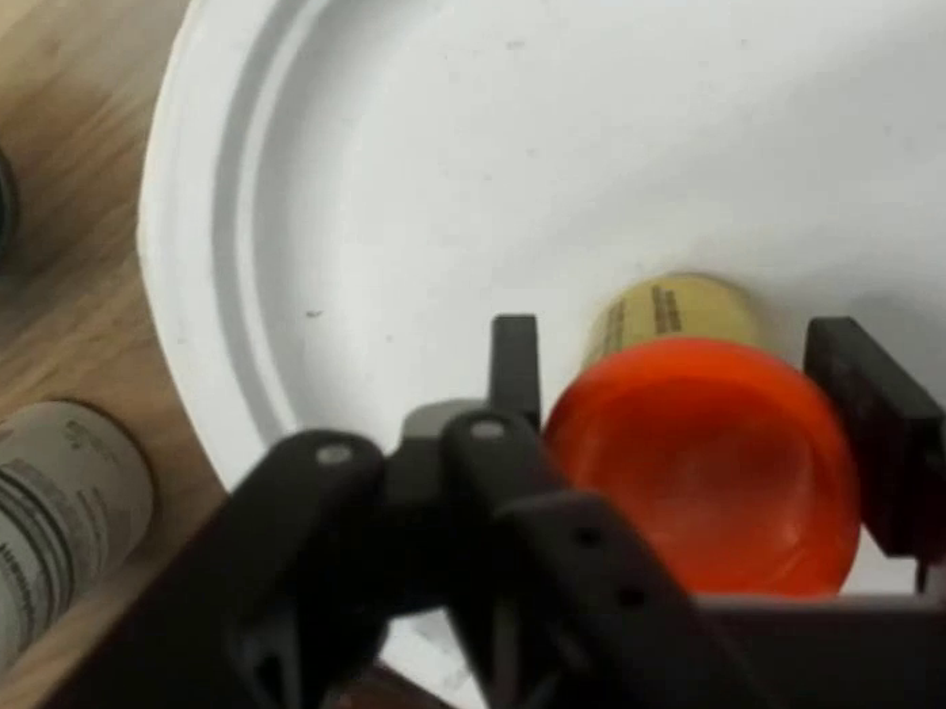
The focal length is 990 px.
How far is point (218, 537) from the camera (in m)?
0.102
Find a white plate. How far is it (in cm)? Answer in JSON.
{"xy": [845, 26], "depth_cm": 17.9}
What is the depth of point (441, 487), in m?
0.120
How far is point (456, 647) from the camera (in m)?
0.223
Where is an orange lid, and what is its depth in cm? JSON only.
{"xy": [693, 429], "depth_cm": 14.4}
